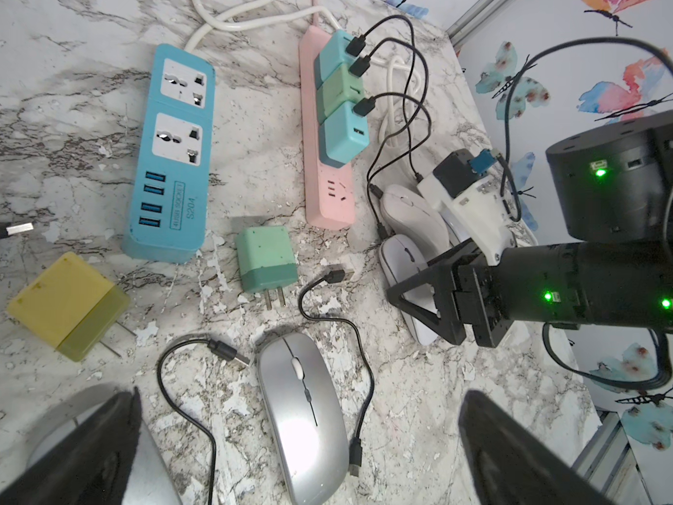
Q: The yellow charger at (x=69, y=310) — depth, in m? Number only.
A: 0.180
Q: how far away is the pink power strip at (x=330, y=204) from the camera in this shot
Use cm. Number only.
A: 31.1
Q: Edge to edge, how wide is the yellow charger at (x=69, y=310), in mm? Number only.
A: 45
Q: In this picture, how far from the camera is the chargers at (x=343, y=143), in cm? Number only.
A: 29.4
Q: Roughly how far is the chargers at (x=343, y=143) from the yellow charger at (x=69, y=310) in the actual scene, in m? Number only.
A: 0.231
